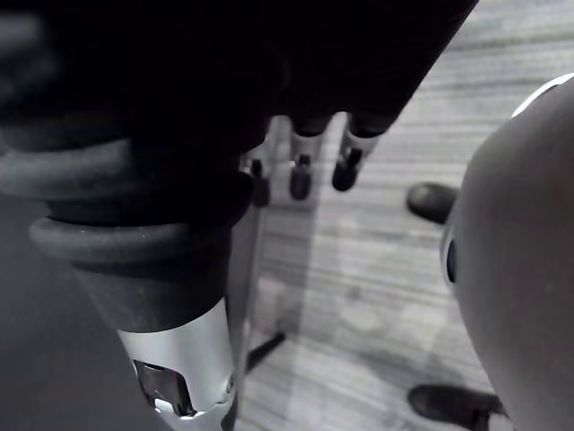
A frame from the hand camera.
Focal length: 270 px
1. I'd like the distance from the camera to the surface at x=407, y=159. Answer in inches. Format: JSON
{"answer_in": 22.2}
2. How far would I have to move to get from the surface at x=407, y=194 to the surface at x=291, y=273 in a straight line (inches)? Format: JSON
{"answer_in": 12.8}
3. Any idea how far the surface at x=308, y=277 is from the surface at x=102, y=294 (inches)? Format: JSON
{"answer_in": 24.6}
4. I'd like to know the distance between the surface at x=414, y=229 and the surface at x=407, y=159. Answer in inches. Format: JSON
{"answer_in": 5.7}
5. Let me know the depth of the surface at x=291, y=273. Answer in inches. Format: JSON
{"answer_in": 27.1}
6. How far away does the surface at x=407, y=194 sit from the point where this was shot (inches)? Format: JSON
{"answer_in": 22.2}
